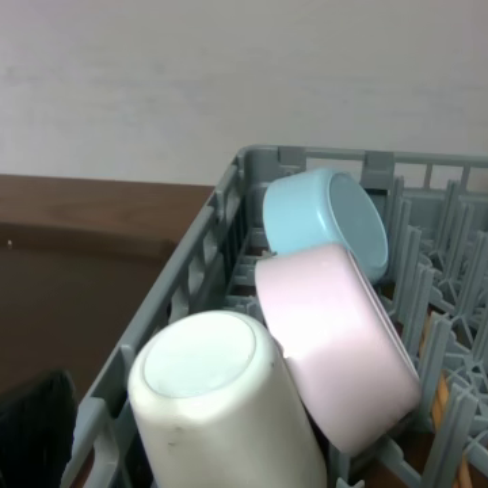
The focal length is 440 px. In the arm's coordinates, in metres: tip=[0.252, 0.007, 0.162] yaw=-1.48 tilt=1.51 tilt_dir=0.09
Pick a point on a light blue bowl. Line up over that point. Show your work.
Light blue bowl: at (320, 212)
Going straight down, the gripper lands: below the image
Offset right in the image ≈ 0.025 m
Offset up in the image ≈ 0.223 m
Image right, in the arm's axes = (cos(yaw), sin(yaw)) = (cos(-1.48), sin(-1.48)) = (0.091, -0.996)
Image up, in the arm's axes = (-sin(yaw), cos(yaw)) = (0.996, 0.091)
Move = offset right × image right + offset up × image up = 0.025 × (0.091, -0.996) + 0.223 × (0.996, 0.091) = (0.224, -0.005) m
Target = tip + move = (0.252, 0.007) + (0.224, -0.005) = (0.476, 0.002) m
Length of the move = √(0.224² + (-0.005)²) = 0.224 m
Lined up already (within 0.02 m)? 0.224 ≥ 0.02, so no
